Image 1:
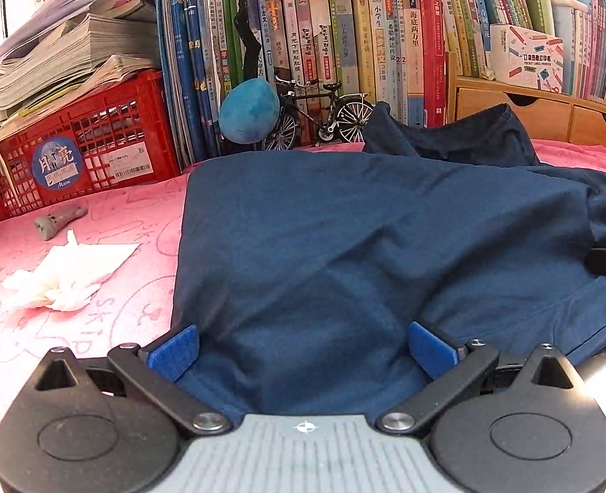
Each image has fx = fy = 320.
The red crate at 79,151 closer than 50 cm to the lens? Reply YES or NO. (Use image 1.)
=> YES
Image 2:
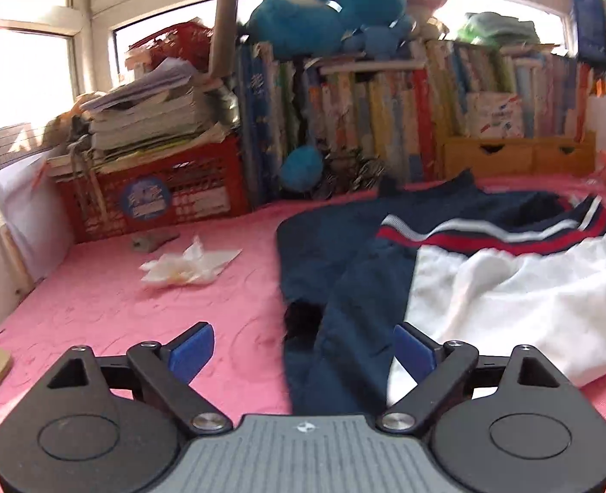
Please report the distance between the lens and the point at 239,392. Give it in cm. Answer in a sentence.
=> The point at 239,392 sits about 20.2 cm away.
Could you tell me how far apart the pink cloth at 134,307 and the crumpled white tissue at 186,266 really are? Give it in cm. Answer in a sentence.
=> That's roughly 7.7 cm.
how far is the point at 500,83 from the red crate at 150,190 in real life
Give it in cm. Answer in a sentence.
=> That's roughly 76.8 cm.
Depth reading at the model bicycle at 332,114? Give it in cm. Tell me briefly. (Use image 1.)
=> Depth: 37.9 cm.
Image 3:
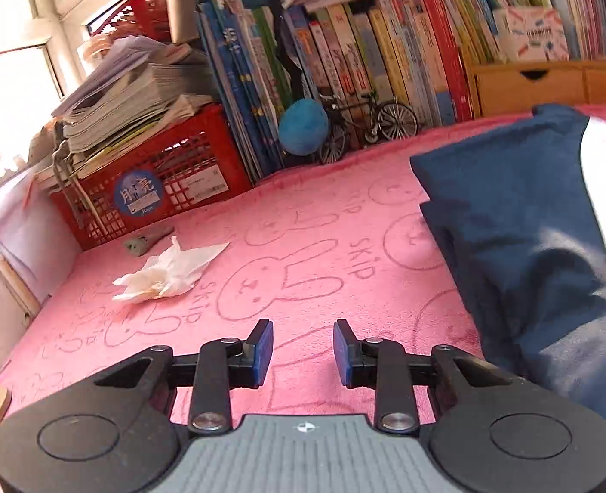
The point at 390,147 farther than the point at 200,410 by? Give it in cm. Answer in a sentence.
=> It's 34.5 cm deeper.
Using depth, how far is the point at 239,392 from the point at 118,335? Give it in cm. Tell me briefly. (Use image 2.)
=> About 15.5 cm apart.
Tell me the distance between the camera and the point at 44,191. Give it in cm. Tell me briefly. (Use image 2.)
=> Looks like 44.9 cm.
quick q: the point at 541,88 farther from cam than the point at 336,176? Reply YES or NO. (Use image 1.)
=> YES
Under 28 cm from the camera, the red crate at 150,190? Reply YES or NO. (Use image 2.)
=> NO
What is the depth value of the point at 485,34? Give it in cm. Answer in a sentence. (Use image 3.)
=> That's 39.0 cm.
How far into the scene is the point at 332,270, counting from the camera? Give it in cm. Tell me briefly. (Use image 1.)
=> Around 15.0 cm.
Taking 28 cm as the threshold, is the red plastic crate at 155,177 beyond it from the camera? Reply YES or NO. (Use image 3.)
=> YES
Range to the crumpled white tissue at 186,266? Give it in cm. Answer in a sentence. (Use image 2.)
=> It's about 35.0 cm away.
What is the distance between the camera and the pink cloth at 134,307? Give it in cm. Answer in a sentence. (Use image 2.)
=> The depth is 31.4 cm.
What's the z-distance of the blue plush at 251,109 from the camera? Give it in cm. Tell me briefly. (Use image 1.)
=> Approximately 32.1 cm.
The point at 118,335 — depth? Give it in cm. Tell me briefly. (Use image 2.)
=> 27.0 cm.
